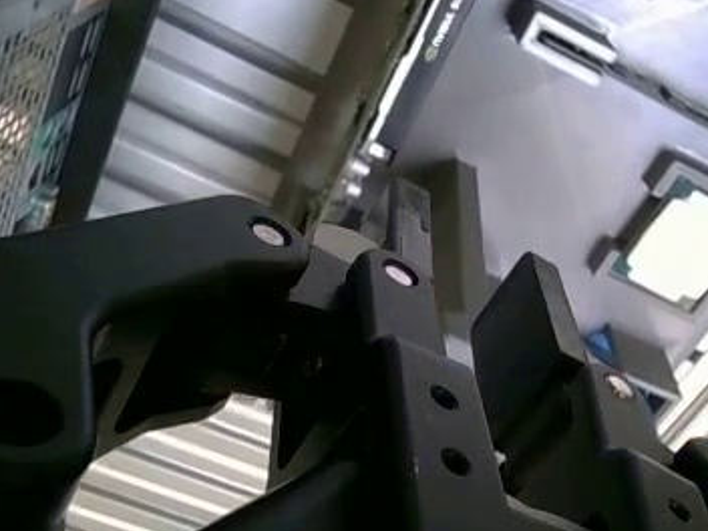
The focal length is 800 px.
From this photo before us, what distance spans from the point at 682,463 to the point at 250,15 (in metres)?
0.265

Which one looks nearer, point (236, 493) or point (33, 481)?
point (33, 481)

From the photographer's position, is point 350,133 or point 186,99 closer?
point 350,133

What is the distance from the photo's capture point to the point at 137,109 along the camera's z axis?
0.347m

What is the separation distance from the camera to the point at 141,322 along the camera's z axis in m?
0.092

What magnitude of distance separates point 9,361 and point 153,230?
3.1 cm

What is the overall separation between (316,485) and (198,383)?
0.106 feet

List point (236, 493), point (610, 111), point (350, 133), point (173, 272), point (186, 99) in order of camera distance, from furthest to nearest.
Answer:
point (236, 493)
point (186, 99)
point (610, 111)
point (350, 133)
point (173, 272)

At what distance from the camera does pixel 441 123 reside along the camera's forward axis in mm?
331

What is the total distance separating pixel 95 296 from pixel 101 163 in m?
0.270

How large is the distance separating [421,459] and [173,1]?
0.286m

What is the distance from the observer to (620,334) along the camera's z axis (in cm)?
37.1

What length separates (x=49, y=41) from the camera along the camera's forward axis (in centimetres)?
26.1

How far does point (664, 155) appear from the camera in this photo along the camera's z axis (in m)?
0.329

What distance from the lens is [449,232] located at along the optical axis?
0.962 ft

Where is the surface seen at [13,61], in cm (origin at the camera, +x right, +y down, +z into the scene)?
(-9.6, -5.8, 23.7)

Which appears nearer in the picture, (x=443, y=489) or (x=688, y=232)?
(x=443, y=489)

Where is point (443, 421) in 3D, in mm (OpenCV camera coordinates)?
(10, 17, 83)

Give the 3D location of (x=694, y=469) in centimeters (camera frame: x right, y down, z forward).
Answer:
(4.8, 2.9, 10.6)

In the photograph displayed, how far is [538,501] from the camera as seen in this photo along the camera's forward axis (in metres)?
0.109

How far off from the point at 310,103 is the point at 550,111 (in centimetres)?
10.0

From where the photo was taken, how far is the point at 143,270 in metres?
0.091

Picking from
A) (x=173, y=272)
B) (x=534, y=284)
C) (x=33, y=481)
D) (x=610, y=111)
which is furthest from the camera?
(x=610, y=111)
